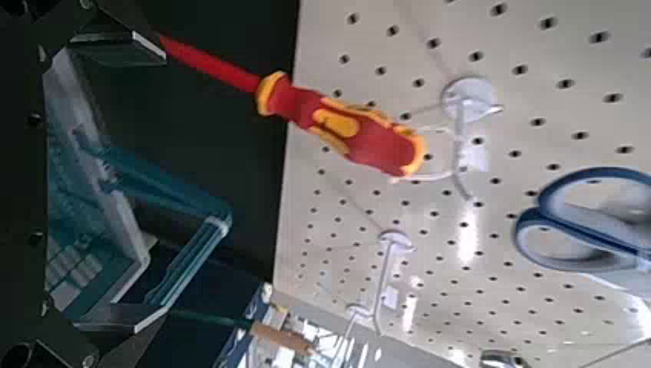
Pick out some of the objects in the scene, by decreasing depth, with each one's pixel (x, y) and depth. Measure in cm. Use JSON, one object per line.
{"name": "white pegboard hook", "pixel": [356, 312], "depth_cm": 48.1}
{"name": "white pegboard hook", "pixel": [393, 241], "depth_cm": 35.6}
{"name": "white pegboard hook", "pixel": [472, 98], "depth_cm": 23.3}
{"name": "white pegboard", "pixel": [571, 80], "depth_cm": 21.0}
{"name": "red yellow screwdriver", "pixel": [363, 135], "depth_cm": 18.3}
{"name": "blue handled scissors", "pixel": [621, 246], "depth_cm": 16.7}

